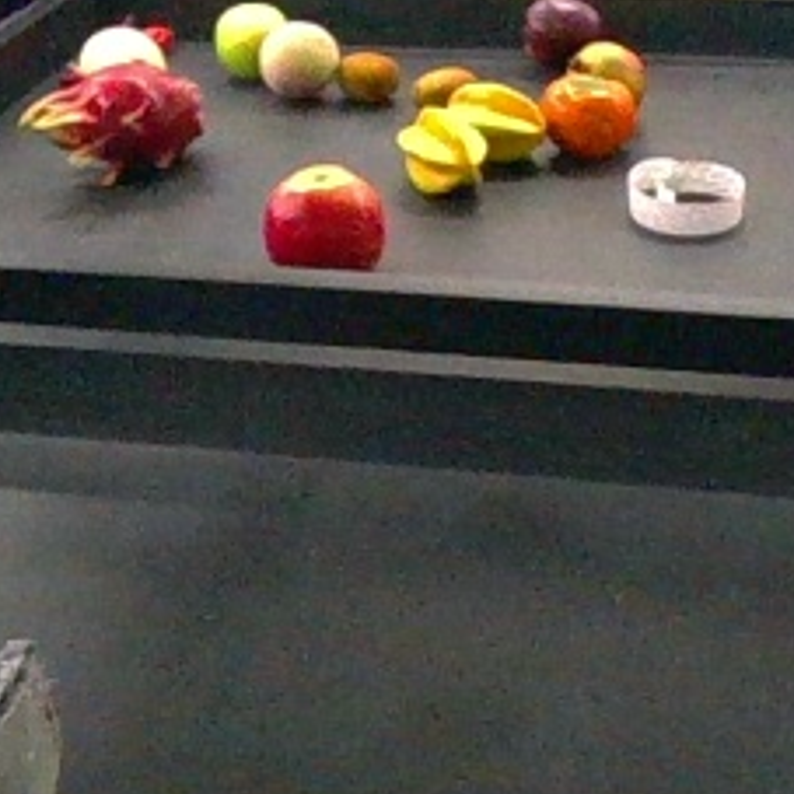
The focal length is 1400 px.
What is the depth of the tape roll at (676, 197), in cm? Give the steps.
True size ≈ 9.1 cm
Endpoints: (631, 197), (743, 197)
Apparent size = 743 - 631 = 112 px
Distance = focal length * true size / apparent size = 1400 * 9.1 / 112 = 113.8 cm
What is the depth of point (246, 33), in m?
1.43
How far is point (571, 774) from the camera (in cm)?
64.3
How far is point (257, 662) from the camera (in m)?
0.71
